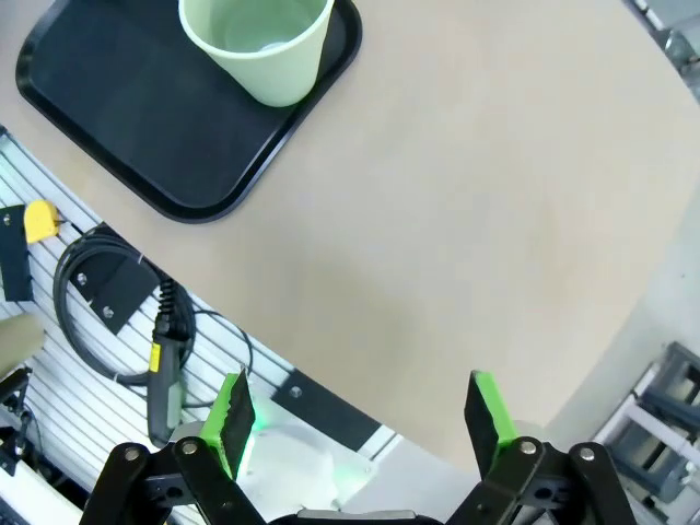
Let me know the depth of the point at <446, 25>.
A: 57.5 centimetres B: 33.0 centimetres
B
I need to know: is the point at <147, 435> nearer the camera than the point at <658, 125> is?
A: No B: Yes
A
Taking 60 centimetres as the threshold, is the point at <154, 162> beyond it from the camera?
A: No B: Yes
A
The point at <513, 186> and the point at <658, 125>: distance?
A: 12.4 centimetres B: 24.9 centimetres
B
